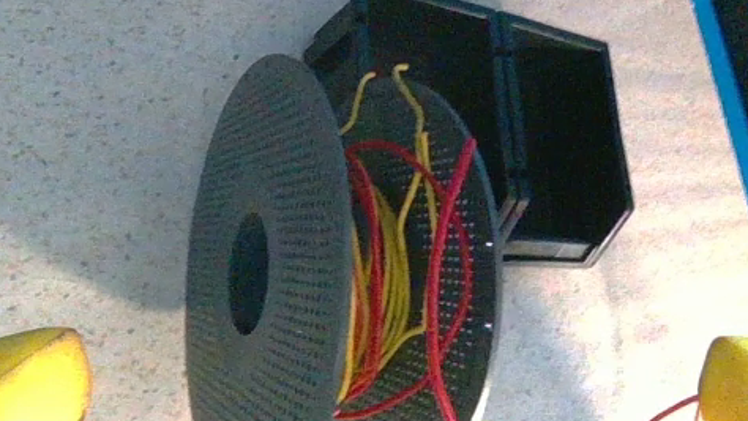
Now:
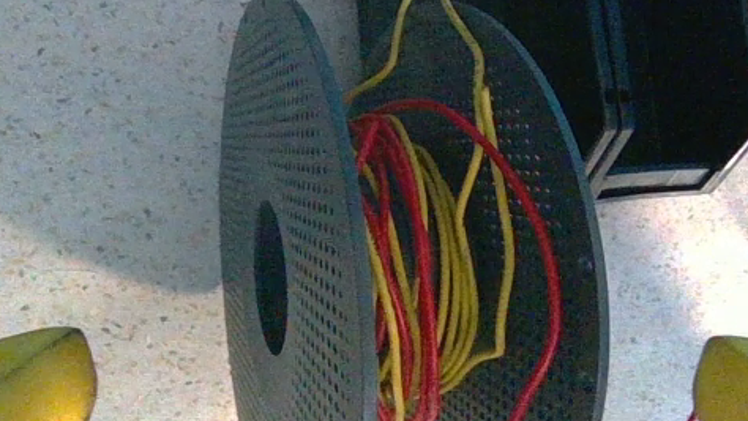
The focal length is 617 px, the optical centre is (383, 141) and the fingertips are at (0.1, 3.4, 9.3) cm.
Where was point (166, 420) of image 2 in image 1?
out of view
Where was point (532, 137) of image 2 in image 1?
[457, 168]
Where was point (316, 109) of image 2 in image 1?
[316, 131]
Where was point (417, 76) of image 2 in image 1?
[369, 132]
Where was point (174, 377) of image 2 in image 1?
[134, 384]
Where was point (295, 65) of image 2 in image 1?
[298, 101]
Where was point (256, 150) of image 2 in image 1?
[246, 174]
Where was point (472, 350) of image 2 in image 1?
[405, 327]
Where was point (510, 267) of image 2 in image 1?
[438, 260]
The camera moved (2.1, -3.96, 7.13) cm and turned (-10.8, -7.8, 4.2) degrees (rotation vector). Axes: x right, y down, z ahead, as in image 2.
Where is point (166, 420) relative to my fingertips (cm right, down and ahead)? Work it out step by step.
Same point in image 1: out of view, so can't triangulate
Depth by eye: about 29.0 cm
Right of the camera: about -10.3 cm
Down from the camera: about 13.3 cm
From the fingertips = (right, down, depth) - fingertips = (-10.3, 13.3, 29.0) - (0.1, 3.4, 9.3) = (-10.4, 9.9, 19.7) cm
Between the fingers? no
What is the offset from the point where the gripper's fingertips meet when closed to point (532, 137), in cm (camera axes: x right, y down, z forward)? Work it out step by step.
Same point in image 1: (457, 168)
Lens distortion: small
Without the rotation = (457, 168) rotated by (10.8, 7.8, -4.2) degrees = (543, 41)
Disparity in y = 41 - 137 = -96 px
Pixels from centre = 41 - 141 = -100 px
Depth = (focal length * move down - pixels from centre * move ahead) / disparity = (617 * (-3.96) - (-100) * 7.13) / (-96) = (-2443.32 - (-713)) / (-96) = -1730.32 / (-96) = 18.0 cm
Right of the camera = (x - centre x) * depth / focal length = (532 - 383) * 18.0 / 617 = 4.3 cm
Down from the camera = (y - centre y) * depth / focal length = (137 - 141) * 18.0 / 617 = -0.1 cm
From the fingertips = (right, down, depth) - fingertips = (4.3, -0.1, 18.0) - (0.1, 3.4, 9.3) = (4.2, -3.5, 8.7) cm
Between the fingers? no
